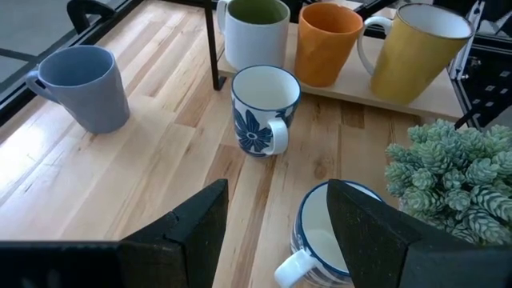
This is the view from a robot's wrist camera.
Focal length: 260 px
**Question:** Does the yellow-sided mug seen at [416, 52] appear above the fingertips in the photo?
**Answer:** yes

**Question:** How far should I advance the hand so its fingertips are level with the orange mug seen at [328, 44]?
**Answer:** 282 mm

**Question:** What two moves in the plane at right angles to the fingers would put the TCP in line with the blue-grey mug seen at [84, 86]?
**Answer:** left 221 mm / up 17 mm

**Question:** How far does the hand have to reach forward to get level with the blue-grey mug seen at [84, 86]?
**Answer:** 220 mm

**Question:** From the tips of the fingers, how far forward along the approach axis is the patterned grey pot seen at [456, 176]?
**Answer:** 123 mm

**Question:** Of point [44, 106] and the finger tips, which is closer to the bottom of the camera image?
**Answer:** the finger tips

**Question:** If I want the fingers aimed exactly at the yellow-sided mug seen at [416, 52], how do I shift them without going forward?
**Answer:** right 196 mm / up 56 mm

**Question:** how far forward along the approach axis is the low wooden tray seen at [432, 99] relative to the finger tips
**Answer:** 328 mm

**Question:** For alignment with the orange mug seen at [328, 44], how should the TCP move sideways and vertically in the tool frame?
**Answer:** right 85 mm / up 66 mm

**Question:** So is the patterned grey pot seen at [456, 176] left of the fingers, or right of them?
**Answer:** right

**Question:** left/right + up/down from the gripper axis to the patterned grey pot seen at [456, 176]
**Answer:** right 178 mm / down 54 mm

